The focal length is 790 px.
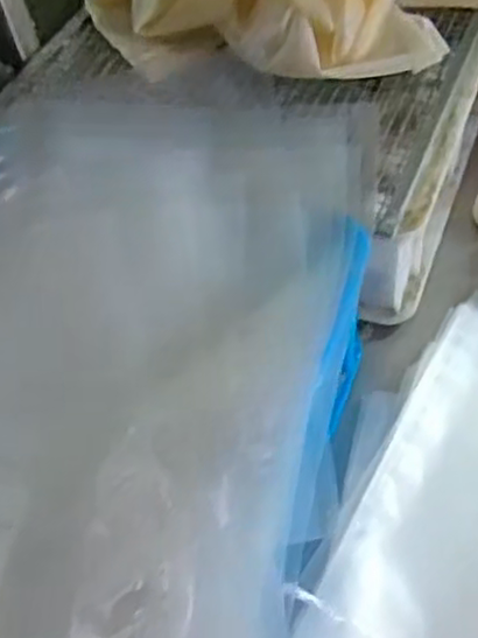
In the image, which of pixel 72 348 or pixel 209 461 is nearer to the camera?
pixel 209 461

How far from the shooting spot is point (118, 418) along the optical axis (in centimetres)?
56.6

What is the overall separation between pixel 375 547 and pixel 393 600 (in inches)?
1.61

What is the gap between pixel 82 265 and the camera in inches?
25.14

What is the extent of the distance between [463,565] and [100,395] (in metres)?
0.293

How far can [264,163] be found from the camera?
65.1 cm

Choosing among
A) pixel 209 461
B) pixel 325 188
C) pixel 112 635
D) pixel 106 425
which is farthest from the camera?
pixel 325 188

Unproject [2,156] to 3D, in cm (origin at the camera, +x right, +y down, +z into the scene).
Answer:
(-19.7, -13.5, 69.9)

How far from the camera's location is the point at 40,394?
23.18 inches

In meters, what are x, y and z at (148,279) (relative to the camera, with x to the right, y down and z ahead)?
(-0.070, -0.030, 0.630)

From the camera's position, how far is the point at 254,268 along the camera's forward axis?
62.2cm

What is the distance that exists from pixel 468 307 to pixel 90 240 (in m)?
0.324

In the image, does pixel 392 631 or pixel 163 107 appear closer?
pixel 392 631

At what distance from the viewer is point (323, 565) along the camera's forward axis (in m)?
0.558

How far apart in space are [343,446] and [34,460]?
23.8 centimetres

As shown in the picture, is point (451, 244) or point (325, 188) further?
point (451, 244)

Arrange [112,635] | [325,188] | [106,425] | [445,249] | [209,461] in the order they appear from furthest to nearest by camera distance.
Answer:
1. [445,249]
2. [325,188]
3. [106,425]
4. [209,461]
5. [112,635]

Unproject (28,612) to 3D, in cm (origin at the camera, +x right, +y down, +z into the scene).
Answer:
(-12.7, 17.9, 47.8)

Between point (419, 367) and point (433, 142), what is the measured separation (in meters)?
0.195

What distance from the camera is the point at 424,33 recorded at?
74.7 centimetres

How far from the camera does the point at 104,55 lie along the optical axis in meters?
0.813

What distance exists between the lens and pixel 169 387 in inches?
22.84

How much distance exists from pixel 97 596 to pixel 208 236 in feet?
0.969
